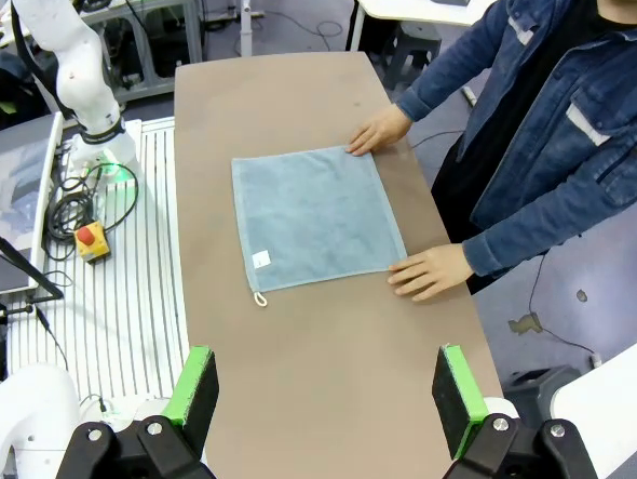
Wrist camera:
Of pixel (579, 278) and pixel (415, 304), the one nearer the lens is pixel (415, 304).
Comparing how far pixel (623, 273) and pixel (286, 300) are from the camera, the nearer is pixel (286, 300).
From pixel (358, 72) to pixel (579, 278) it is 175.9 centimetres.
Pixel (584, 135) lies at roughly 50.2 centimetres from the camera.
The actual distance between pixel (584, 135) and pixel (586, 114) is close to 3.6 centimetres.
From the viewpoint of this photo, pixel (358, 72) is 112.3 centimetres away.
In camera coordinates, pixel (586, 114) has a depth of 48.3 centimetres.
